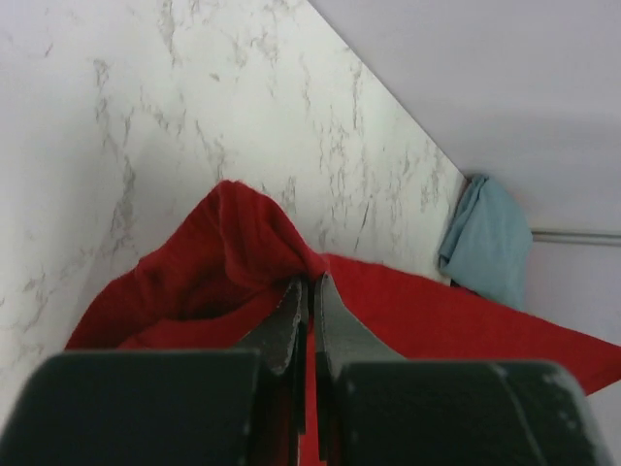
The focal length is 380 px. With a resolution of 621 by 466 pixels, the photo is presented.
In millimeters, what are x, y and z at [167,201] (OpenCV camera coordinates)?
(-148, -33, 378)

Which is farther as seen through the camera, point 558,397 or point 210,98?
point 210,98

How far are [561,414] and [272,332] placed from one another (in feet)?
0.216

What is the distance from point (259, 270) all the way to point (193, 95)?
0.997 ft

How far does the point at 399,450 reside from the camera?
0.029 meters

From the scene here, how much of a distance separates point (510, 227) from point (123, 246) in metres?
0.752

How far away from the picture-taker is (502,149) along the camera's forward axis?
2.223 feet

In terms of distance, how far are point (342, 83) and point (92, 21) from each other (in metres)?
0.316

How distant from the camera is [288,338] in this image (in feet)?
0.280

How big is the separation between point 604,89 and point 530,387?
0.610m

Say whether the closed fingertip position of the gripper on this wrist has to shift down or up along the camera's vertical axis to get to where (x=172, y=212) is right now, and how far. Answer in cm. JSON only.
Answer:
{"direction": "up", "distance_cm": 4.1}

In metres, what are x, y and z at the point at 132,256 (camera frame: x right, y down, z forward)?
(-0.174, 0.021, 0.358)

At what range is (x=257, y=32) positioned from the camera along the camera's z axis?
1.439 feet

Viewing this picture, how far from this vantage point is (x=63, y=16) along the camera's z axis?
0.309 m

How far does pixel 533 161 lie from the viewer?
2.245 ft

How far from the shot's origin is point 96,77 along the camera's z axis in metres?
0.329

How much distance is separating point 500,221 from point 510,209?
0.187 ft

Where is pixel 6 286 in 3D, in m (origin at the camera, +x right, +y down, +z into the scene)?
(-0.242, 0.041, 0.294)

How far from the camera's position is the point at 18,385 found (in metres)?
0.304

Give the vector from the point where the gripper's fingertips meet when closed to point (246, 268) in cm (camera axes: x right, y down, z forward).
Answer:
(-2.6, -0.5, 0.4)

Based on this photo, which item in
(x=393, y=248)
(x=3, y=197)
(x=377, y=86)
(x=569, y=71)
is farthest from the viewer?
(x=393, y=248)

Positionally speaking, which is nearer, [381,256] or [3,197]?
[3,197]

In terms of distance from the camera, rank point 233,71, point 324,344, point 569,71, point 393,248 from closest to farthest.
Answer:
point 324,344, point 233,71, point 569,71, point 393,248

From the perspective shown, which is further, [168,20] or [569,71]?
[569,71]

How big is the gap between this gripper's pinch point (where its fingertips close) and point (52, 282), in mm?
276

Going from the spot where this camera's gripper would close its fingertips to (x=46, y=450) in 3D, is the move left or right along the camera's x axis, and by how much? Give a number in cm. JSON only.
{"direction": "left", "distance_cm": 1.9}

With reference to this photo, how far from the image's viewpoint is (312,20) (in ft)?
1.627
